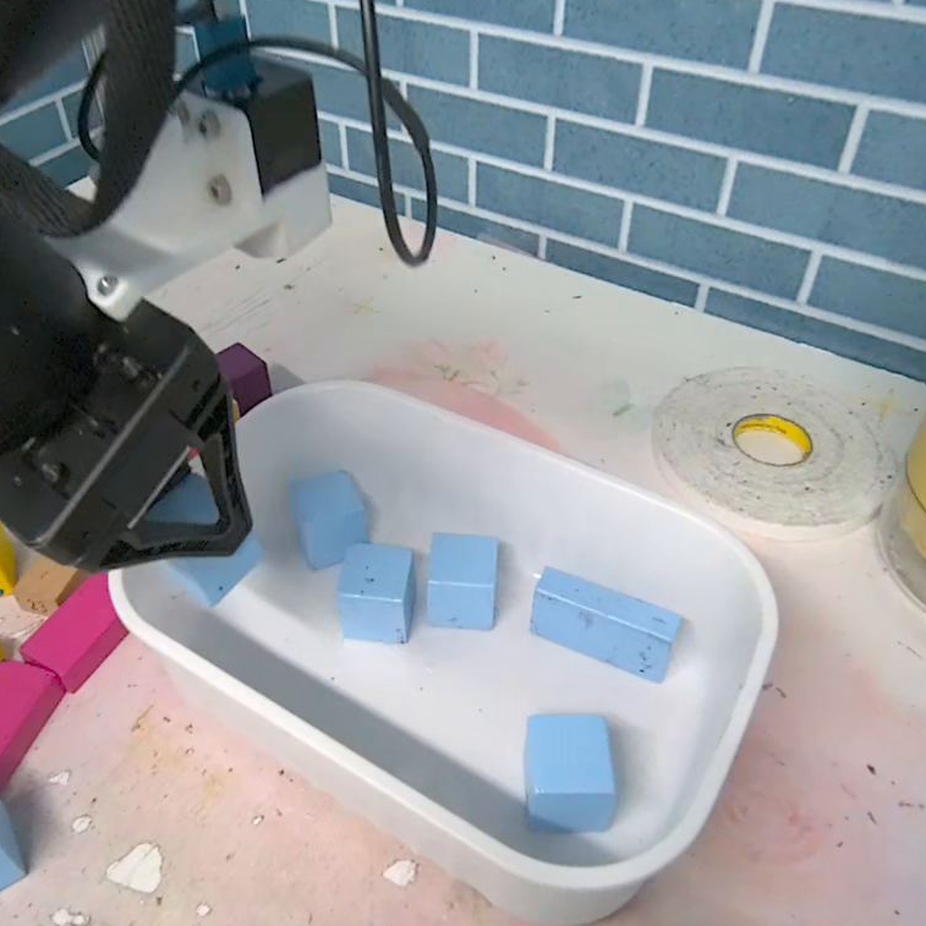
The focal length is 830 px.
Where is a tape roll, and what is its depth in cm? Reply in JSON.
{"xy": [738, 412], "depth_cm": 48.3}
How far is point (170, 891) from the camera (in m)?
0.31
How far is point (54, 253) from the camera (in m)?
0.20
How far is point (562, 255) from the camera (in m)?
0.63
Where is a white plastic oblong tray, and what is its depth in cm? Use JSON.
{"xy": [403, 723], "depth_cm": 35.7}
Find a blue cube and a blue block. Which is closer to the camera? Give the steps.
Blue cube: pixel (566, 754), depth ≈ 31.0 cm
Blue block: pixel (582, 617), depth ≈ 36.0 cm
Depths: 31.0 < 36.0
Answer: blue cube
